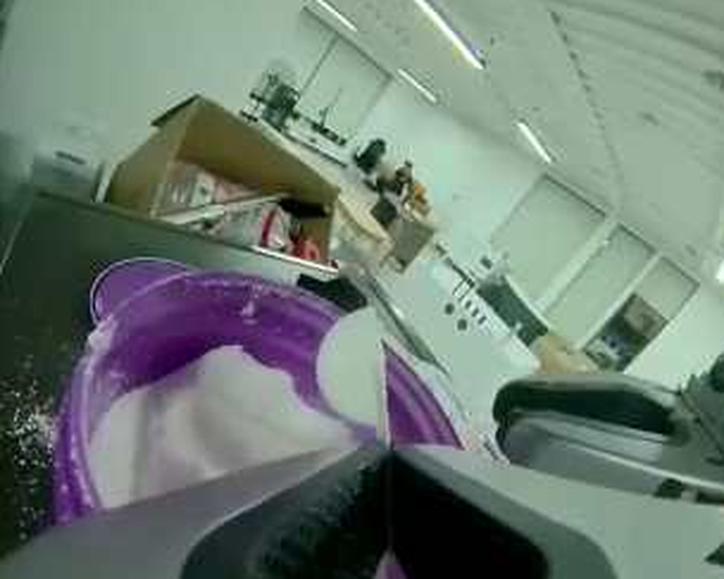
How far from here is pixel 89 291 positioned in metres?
0.30

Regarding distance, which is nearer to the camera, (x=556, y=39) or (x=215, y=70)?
(x=215, y=70)

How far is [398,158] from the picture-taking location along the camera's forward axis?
17.576 ft

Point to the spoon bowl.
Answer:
(348, 368)

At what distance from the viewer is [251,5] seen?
1.01 meters

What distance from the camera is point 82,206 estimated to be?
0.38 m

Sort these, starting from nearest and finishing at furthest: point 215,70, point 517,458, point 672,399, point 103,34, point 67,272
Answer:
point 517,458 < point 672,399 < point 67,272 < point 103,34 < point 215,70

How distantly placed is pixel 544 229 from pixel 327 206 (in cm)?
512.9

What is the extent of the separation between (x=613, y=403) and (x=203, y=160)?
99.8 cm

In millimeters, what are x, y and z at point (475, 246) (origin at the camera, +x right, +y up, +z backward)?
(1775, 665, -5457)

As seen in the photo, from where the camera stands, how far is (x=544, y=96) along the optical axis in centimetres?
343.5

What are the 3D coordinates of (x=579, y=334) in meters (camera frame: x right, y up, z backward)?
(3.374, -0.746, -5.059)

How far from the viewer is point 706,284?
3.90 metres

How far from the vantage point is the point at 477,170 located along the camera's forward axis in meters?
5.19

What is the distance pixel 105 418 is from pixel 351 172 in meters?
5.40

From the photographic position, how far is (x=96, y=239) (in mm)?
356

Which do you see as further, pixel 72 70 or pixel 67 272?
pixel 72 70

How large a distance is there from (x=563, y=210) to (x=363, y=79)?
3675 millimetres
